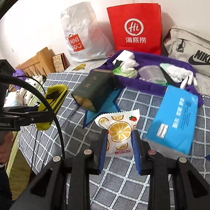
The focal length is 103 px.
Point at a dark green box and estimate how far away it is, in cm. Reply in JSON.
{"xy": [92, 90], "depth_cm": 25.6}
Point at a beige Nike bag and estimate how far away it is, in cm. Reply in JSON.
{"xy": [199, 53], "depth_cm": 28.5}
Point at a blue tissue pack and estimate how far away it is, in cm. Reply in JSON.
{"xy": [174, 121], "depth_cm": 17.0}
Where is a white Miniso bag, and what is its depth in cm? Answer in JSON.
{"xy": [82, 34], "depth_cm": 36.2}
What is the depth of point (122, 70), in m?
0.333
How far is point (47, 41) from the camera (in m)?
0.643
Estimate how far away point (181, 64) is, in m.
0.347
